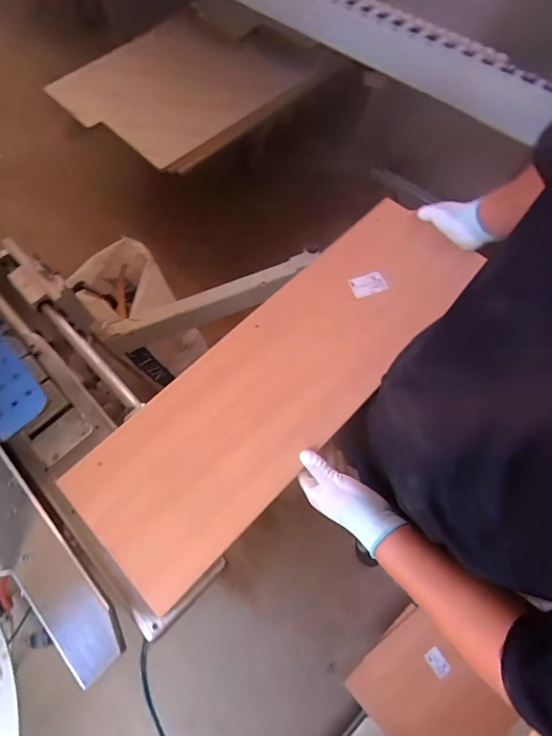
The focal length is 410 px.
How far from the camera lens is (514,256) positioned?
1.141 feet

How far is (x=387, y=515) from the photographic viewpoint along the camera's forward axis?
1.700 feet

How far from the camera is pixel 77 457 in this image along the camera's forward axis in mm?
619

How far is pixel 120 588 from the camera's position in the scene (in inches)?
21.58

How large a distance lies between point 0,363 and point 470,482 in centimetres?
63.3

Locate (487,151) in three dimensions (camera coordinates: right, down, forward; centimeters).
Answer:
(77.7, -79.3, 150.6)

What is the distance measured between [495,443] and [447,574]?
0.568 ft

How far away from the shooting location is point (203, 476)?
1.913ft

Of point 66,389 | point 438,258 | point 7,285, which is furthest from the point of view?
point 7,285

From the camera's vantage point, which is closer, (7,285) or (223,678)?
(7,285)

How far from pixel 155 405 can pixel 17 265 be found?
47.3 cm

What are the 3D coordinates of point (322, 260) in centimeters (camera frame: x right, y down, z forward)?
(8.4, -19.4, 73.7)

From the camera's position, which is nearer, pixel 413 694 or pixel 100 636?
pixel 100 636

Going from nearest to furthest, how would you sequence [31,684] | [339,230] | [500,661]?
1. [500,661]
2. [31,684]
3. [339,230]

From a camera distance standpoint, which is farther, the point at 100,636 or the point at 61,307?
the point at 61,307

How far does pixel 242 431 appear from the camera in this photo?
23.94 inches

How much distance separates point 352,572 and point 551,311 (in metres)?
1.295

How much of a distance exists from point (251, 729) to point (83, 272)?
1.395 m

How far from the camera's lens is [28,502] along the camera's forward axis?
1.887 ft

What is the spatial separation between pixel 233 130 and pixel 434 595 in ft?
6.434

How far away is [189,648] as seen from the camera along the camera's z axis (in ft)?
4.003

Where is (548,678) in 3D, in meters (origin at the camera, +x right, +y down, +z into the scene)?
(0.221, 0.252, 0.334)

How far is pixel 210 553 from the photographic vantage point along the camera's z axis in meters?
0.553
